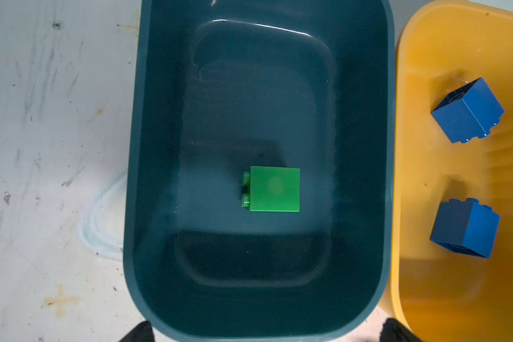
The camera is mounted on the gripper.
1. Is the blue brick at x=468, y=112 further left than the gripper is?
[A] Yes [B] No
[B] No
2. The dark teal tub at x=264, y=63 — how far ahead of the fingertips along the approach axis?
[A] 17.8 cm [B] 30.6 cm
[A] 17.8 cm
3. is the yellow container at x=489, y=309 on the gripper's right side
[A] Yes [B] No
[A] Yes
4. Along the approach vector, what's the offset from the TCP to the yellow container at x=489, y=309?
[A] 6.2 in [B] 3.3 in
[B] 3.3 in
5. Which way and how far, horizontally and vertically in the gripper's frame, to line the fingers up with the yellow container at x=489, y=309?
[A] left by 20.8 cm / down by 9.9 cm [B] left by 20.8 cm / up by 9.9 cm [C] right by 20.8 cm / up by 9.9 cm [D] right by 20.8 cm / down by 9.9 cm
[D] right by 20.8 cm / down by 9.9 cm
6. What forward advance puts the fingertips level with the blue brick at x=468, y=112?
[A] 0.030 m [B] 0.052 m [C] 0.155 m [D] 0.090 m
[C] 0.155 m
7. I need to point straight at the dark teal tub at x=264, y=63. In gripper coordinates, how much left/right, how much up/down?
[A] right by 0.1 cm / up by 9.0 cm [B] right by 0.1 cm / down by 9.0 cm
[A] right by 0.1 cm / up by 9.0 cm
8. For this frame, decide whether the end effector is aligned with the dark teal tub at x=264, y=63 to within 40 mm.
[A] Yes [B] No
[B] No
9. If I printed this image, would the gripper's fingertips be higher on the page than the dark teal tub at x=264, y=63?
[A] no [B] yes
[A] no
